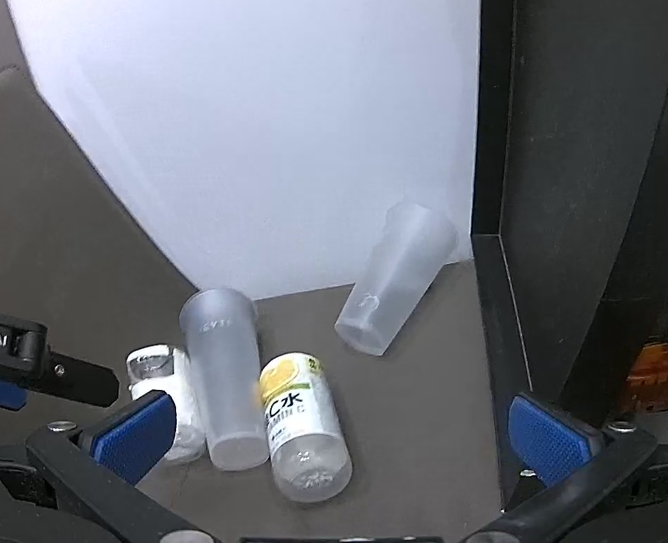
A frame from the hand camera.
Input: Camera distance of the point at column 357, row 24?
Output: 45.5 centimeters
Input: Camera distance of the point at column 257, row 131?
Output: 53.5 centimeters
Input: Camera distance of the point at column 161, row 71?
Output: 50.6 centimeters
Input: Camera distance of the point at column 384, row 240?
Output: 52.8 centimeters
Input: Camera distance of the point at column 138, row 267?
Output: 54.1 centimeters
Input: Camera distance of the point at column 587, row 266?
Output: 27.7 centimeters
